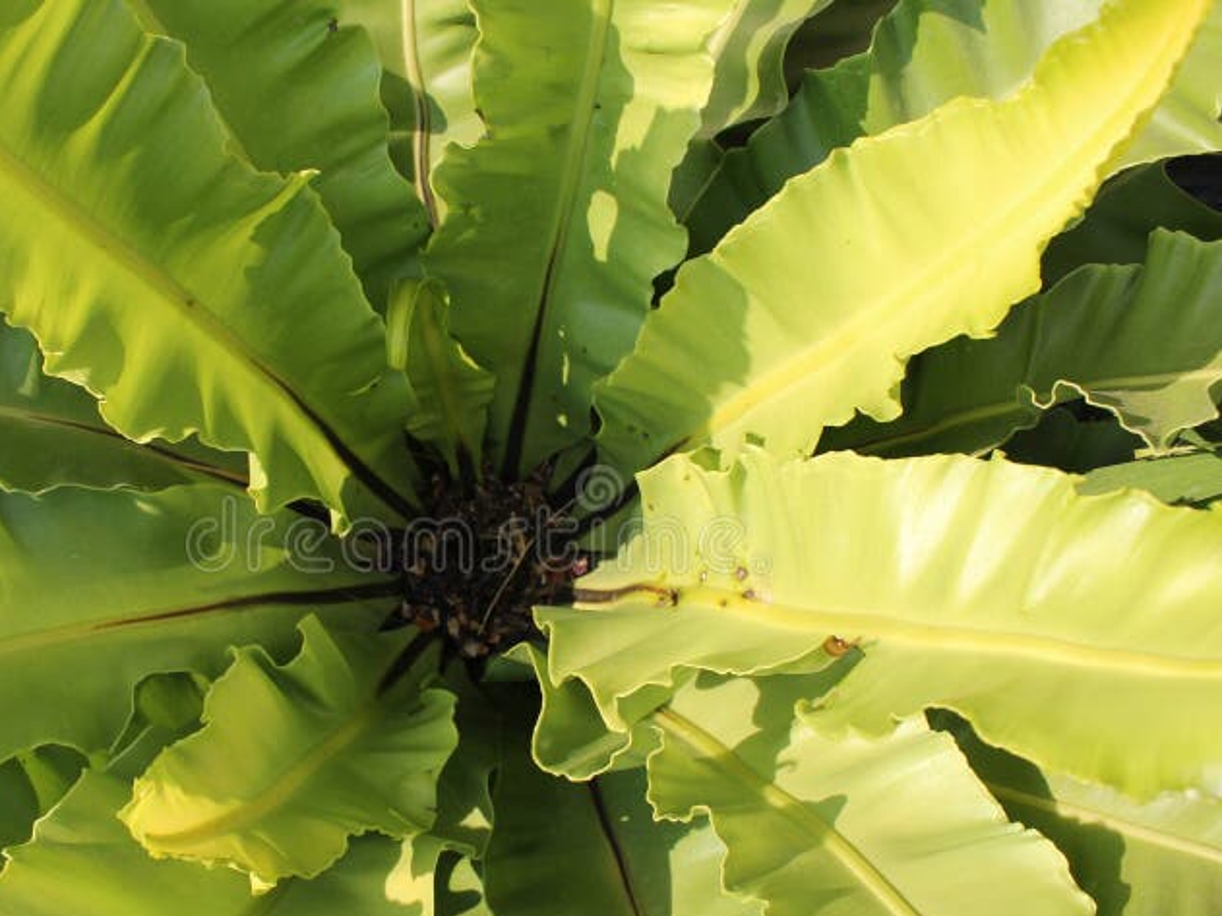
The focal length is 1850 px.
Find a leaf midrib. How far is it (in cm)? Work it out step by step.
Pixel: (275, 785)
Edge pixels: (159, 849), (384, 709)
Apparent size = sqrt((384 - 159)**2 + (849 - 709)**2) = 265 px
Physical size ~ 12.4 cm
Distance from the camera = focal length * physical size / apparent size = 1850 * 12.4 / 265 = 86.6 cm
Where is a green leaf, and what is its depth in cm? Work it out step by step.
Pixel: (303, 758)
Edge pixels: (140, 839), (446, 692)
Apparent size = sqrt((446 - 140)**2 + (839 - 692)**2) = 339 px
Physical size ~ 16.1 cm
Distance from the camera = focal length * physical size / apparent size = 1850 * 16.1 / 339 = 87.9 cm
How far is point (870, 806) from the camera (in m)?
0.874
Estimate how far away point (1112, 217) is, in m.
1.114
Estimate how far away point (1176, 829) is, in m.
0.924
